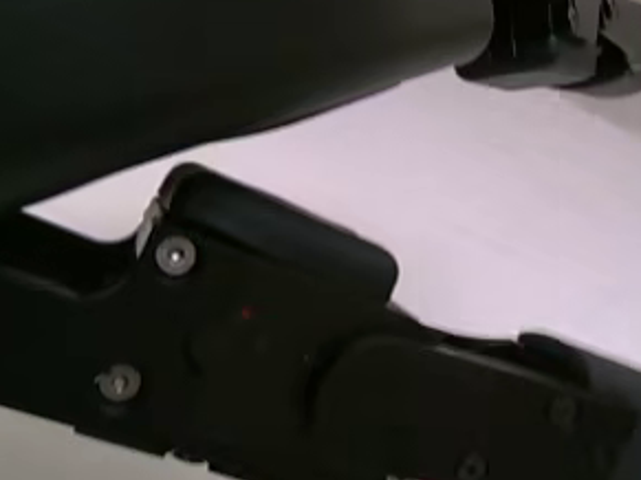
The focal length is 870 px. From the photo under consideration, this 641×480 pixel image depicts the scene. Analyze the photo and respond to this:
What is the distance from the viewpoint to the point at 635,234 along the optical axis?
16.09 inches

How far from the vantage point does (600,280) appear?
372 mm

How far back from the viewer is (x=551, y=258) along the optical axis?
14.77 inches

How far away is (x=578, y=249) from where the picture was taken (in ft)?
1.269

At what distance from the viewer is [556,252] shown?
0.381 metres

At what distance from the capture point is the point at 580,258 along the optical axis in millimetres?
381

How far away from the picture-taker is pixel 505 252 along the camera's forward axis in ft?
1.218
